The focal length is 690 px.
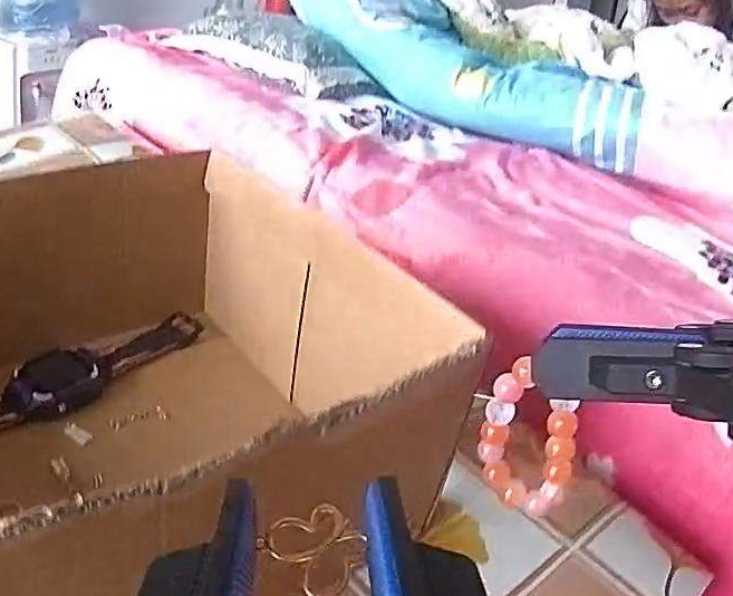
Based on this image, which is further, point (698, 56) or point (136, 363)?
point (698, 56)

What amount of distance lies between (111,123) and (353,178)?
329 mm

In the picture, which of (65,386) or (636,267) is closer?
(65,386)

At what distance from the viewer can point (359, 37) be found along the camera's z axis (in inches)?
33.88

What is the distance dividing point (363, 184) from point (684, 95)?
606mm

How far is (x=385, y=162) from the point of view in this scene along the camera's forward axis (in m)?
0.624

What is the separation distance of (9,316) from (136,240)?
8.7 centimetres

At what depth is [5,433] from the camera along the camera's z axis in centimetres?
31.1

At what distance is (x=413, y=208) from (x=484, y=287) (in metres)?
0.106

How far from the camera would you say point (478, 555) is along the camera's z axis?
0.305 meters

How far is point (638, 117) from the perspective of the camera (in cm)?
72.3

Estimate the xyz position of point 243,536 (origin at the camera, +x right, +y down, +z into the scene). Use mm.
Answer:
(-19, 37, 102)

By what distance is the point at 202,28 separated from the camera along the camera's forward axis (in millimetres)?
895

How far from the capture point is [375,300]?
0.304 meters

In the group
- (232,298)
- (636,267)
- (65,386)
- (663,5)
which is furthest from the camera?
(663,5)

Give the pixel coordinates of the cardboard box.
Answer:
(41, 505)

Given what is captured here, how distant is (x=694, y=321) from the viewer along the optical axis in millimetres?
462

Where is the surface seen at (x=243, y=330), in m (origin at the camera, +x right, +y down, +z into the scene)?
(-0.073, 0.019, 0.403)
